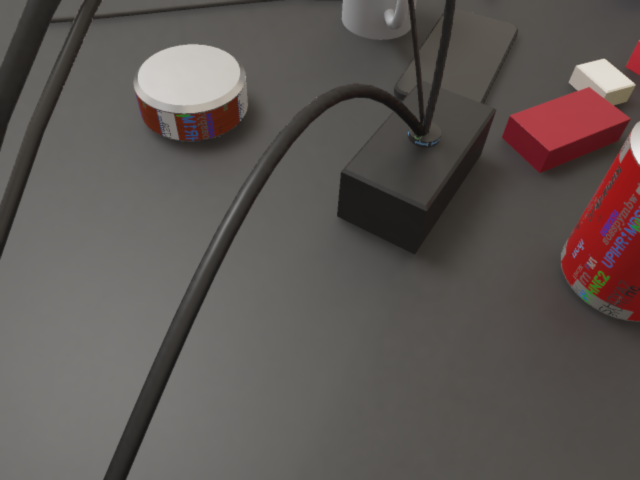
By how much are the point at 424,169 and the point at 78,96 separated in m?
0.29

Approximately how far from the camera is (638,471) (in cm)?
30.3

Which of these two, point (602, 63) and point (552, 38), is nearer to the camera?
point (602, 63)

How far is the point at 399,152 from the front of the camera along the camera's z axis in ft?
1.24

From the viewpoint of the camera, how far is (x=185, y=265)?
375 millimetres

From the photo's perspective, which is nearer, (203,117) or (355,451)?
(355,451)

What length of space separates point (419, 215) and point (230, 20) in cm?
31.5

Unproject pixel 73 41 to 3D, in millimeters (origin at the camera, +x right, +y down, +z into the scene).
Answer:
(-53, -43, 125)

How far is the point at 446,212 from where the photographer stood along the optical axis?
41.1 centimetres

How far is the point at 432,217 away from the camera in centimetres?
37.9

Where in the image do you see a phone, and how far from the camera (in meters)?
(466, 56), 0.518 meters

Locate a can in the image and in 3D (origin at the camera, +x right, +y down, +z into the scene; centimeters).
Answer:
(191, 92), at (-9.5, -10.9, 43.0)

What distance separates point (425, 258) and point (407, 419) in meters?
0.11

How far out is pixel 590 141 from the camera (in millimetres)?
442

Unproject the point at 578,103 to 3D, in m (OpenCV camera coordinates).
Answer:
(0.204, -0.107, 0.458)

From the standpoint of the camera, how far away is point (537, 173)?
0.44 metres

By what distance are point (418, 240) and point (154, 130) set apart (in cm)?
22.0

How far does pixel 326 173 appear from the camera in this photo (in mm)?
431

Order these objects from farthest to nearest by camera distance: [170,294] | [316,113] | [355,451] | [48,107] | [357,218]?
1. [357,218]
2. [170,294]
3. [355,451]
4. [316,113]
5. [48,107]
